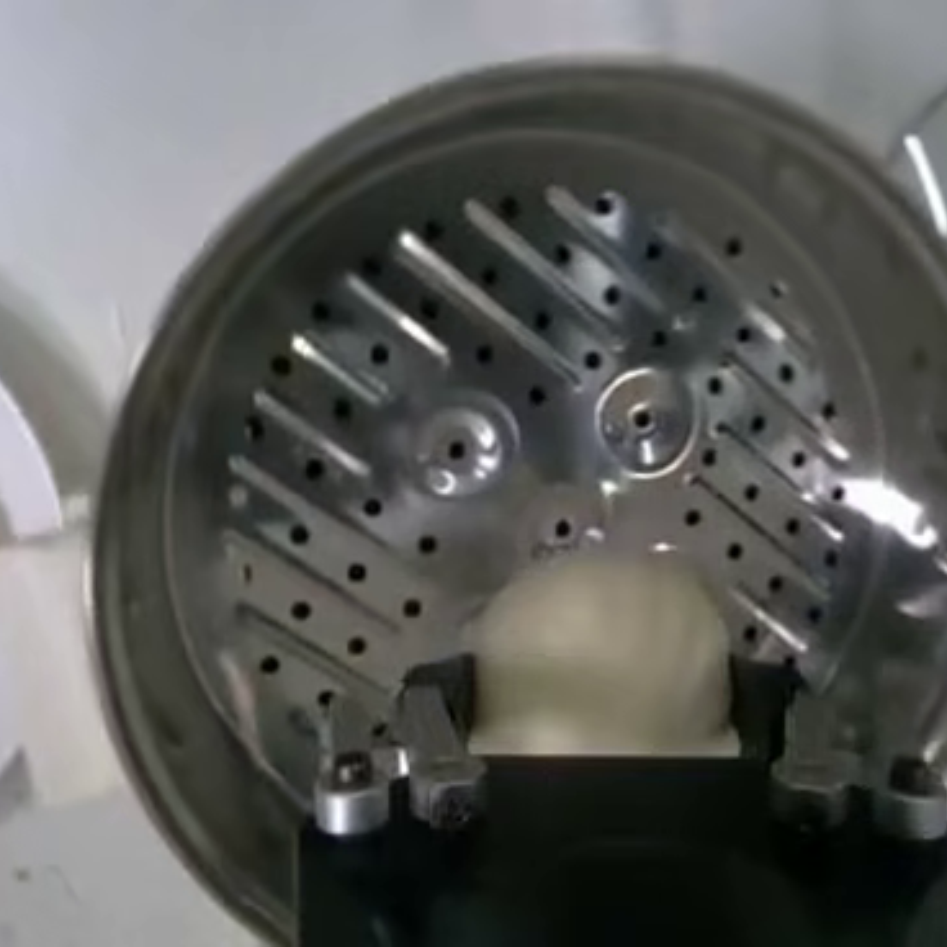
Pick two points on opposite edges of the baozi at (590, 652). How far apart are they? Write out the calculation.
Real size ≈ 6.9 cm
Edges: (474, 652), (729, 652)
Size in the image = 729 - 474 = 255 px
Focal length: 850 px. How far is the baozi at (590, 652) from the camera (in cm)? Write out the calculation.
Depth = focal length · real size / size in the image = 850 · 6.9 / 255 = 23.0 cm
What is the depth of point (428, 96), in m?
0.22
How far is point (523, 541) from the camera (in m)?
0.31
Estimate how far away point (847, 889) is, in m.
0.13
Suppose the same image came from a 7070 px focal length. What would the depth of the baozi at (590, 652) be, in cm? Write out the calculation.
Depth = focal length · real size / size in the image = 7070 · 6.9 / 255 = 191.3 cm
